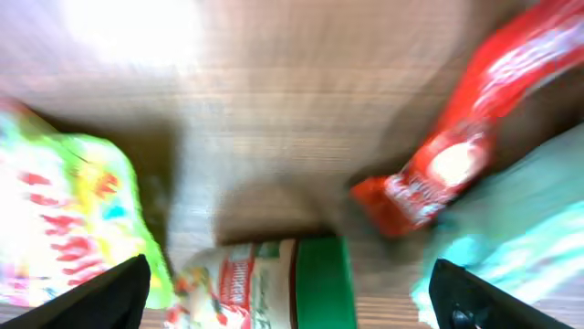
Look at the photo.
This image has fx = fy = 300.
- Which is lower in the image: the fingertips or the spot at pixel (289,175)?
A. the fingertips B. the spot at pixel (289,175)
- A
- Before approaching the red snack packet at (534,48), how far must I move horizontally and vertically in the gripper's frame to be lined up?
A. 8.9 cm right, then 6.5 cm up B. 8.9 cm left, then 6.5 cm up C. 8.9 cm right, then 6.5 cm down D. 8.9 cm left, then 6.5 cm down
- A
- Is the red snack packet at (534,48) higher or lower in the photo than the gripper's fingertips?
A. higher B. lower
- A
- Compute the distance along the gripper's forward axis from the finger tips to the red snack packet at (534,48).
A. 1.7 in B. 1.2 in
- A
